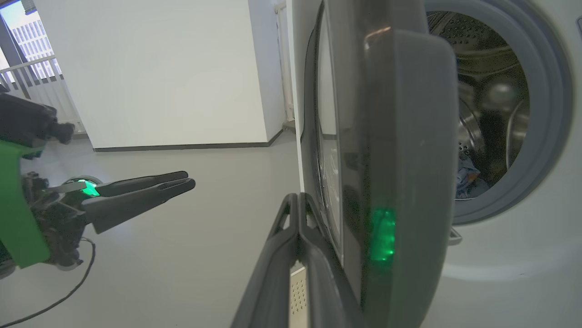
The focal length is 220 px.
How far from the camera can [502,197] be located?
0.825 ft

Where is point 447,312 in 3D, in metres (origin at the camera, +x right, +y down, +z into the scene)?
(0.249, 0.238, 0.338)

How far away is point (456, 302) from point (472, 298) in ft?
0.099

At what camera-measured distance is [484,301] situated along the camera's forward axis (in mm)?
284

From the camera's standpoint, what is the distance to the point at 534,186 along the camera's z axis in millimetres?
225

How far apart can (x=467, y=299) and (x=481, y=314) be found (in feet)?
0.075

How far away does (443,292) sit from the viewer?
33.5 cm

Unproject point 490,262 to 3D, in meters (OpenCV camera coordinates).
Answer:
(0.258, 0.130, 0.275)

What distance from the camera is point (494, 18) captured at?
0.209m

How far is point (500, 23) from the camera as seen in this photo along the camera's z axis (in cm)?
20.7

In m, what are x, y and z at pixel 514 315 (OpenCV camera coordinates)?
(0.278, 0.191, 0.255)

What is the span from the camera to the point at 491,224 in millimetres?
270

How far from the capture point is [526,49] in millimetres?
198

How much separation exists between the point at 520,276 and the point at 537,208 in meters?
0.083

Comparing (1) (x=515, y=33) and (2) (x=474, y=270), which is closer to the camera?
(1) (x=515, y=33)

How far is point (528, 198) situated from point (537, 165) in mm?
40

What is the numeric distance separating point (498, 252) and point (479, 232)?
0.097ft

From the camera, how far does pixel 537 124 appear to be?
0.208 metres

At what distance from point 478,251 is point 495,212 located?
0.062 metres
